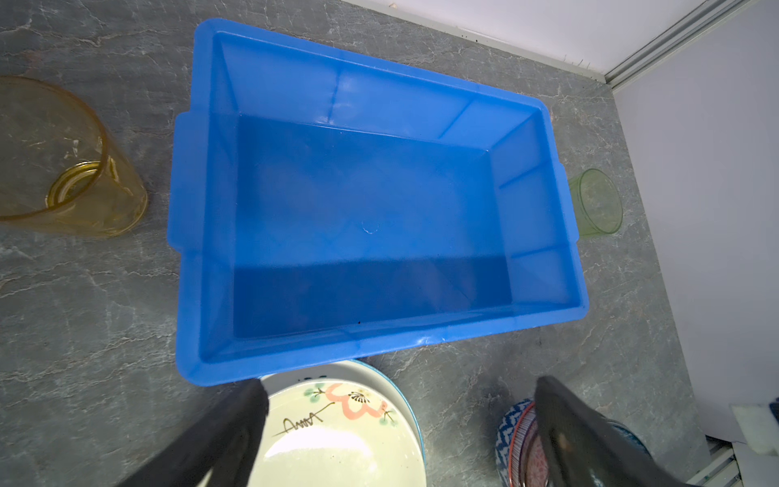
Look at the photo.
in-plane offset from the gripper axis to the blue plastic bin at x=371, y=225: Left 0.9 inches, down 1.7 inches
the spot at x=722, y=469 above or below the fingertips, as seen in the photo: Below
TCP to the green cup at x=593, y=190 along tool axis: 10.9 inches
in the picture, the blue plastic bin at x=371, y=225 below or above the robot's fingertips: Above
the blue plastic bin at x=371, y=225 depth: 12.6 inches
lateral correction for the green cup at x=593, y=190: Right 10.2 inches
